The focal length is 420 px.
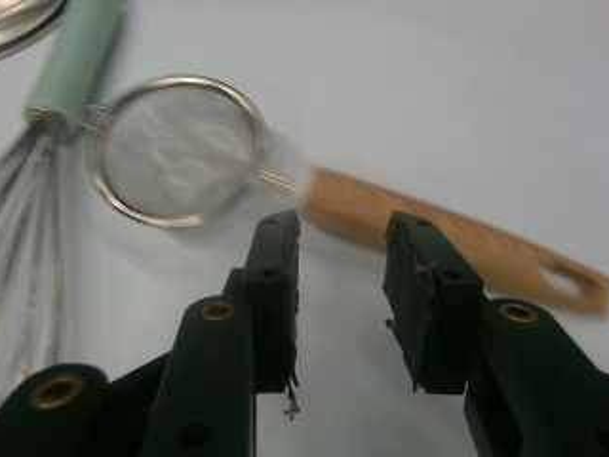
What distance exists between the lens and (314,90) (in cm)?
21.8

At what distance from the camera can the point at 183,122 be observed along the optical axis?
0.664 feet

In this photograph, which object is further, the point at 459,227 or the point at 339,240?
the point at 339,240

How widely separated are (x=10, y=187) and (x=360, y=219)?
16.2 centimetres

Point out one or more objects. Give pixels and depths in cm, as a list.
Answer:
- small strainer (176, 151): 19.6 cm

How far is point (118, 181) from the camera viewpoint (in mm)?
168

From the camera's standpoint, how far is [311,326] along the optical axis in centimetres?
15.8

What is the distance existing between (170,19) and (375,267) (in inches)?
7.75

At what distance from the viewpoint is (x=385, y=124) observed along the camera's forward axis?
207 mm

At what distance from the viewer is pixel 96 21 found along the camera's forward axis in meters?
0.221

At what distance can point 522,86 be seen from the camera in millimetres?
219

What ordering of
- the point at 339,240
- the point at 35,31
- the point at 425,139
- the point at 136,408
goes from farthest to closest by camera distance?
the point at 35,31 > the point at 425,139 > the point at 339,240 > the point at 136,408

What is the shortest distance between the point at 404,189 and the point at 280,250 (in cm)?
11.7

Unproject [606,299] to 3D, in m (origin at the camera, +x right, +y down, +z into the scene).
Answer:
(0.110, 0.026, 0.151)

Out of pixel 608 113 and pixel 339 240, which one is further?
pixel 608 113

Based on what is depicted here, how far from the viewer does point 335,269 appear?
0.169m

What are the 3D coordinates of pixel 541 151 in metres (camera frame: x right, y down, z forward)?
(0.114, -0.037, 0.198)

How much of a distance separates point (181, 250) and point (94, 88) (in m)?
0.114
